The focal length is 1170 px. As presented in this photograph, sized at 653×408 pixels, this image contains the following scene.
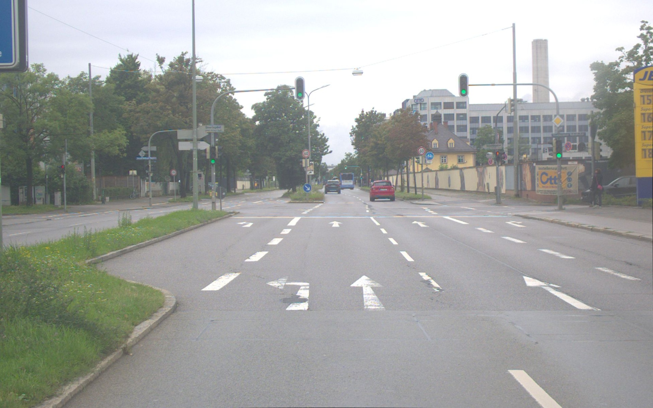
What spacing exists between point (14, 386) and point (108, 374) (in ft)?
4.09

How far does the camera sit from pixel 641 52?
54035mm

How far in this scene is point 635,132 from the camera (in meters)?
51.6

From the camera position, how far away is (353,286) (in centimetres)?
1693

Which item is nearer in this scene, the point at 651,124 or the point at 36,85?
the point at 36,85

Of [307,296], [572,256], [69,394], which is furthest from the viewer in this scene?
[572,256]

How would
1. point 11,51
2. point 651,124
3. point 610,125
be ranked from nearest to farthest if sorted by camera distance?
point 11,51
point 651,124
point 610,125

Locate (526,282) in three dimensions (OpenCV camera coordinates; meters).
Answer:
(3.07, 1.24, 17.70)

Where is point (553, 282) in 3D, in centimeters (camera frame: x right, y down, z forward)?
(351, 126, 1784)

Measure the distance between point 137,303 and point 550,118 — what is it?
41459 mm

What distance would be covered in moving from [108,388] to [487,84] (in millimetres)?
45227

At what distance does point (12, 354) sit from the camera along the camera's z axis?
8.73m

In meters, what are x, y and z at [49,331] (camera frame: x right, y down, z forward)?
(-2.19, 1.04, 9.25)

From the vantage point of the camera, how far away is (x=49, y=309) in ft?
32.1

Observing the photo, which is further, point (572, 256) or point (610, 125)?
point (610, 125)

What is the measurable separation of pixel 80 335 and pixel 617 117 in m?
47.4

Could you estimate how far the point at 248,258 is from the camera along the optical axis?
75.3 ft

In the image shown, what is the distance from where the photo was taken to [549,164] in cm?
7038

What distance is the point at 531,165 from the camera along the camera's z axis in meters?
76.2

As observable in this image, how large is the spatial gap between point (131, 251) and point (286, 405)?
16346 millimetres

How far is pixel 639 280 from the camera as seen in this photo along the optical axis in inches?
712

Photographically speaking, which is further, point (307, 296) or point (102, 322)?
point (307, 296)

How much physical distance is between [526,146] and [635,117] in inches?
960
